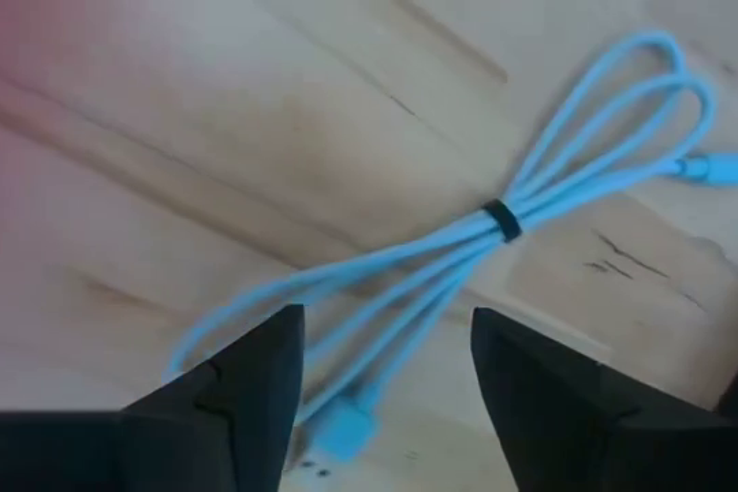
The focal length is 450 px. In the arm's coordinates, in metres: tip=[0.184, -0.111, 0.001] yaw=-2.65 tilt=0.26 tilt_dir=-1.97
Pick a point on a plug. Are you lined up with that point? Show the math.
Plug: pixel (716, 170)
Where the gripper would land: (379, 307)
Offset right in the image ≈ 0.099 m
Offset up in the image ≈ 0.037 m
Image right, in the arm's axes = (cos(yaw), sin(yaw)) = (cos(-2.65), sin(-2.65)) = (-0.882, -0.472)
Image up, in the arm's axes = (-sin(yaw), cos(yaw)) = (0.472, -0.882)
Move = offset right · image right + offset up · image up = 0.099 · (-0.882, -0.472) + 0.037 · (0.472, -0.882) = (-0.070, -0.079) m
Goal = tip + move = (0.184, -0.111) + (-0.070, -0.079) = (0.114, -0.190) m
Distance to move = √((-0.070)² + (-0.079)²) = 0.106 m
Lined up (within 0.02 m)? 0.106 ≥ 0.02, so no
